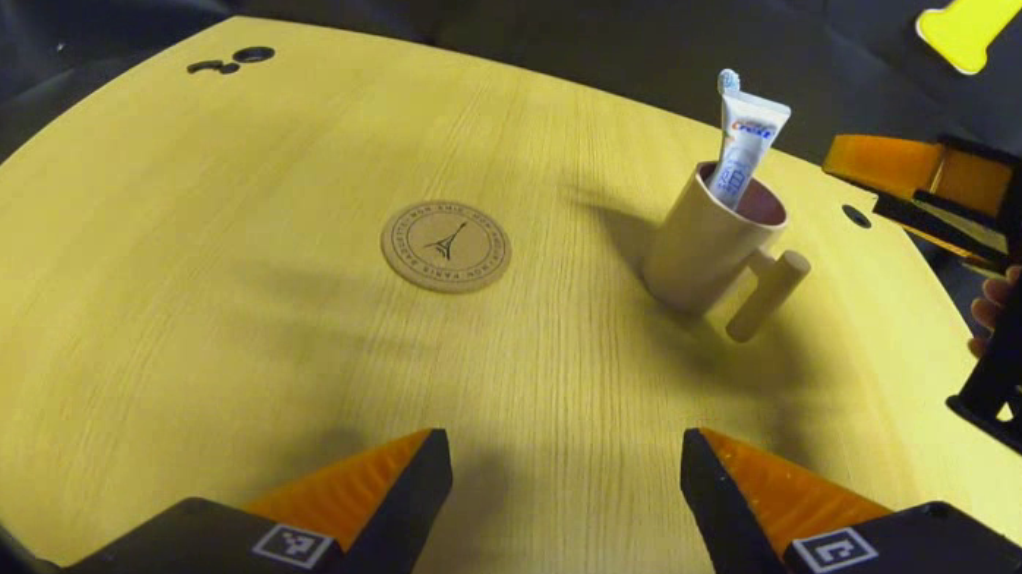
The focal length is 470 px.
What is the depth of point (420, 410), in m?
0.208
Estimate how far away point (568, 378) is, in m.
0.253
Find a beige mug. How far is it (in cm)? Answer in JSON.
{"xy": [713, 237], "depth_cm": 28.9}
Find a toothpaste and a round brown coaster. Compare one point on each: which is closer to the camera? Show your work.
Toothpaste: at (753, 116), depth ~ 26.2 cm
Round brown coaster: at (447, 240), depth ~ 30.5 cm
Comparison: 26.2 < 30.5
Closer to the camera: toothpaste
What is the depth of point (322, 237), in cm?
27.0
